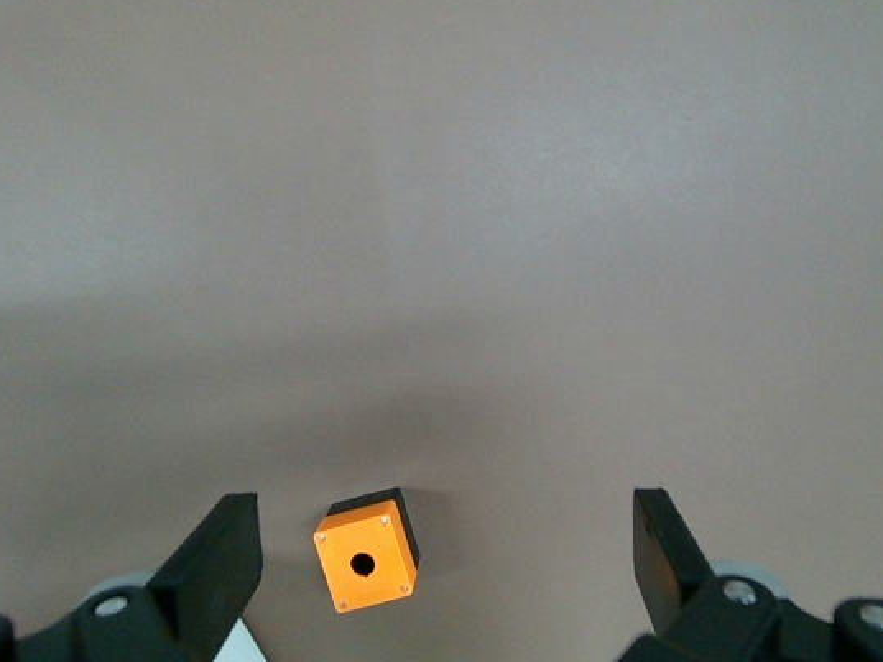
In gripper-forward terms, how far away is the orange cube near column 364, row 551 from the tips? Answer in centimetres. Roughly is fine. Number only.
37
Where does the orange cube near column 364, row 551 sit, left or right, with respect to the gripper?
left
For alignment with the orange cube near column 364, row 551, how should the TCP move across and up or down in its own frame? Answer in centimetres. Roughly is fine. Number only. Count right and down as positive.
(-10, 23)
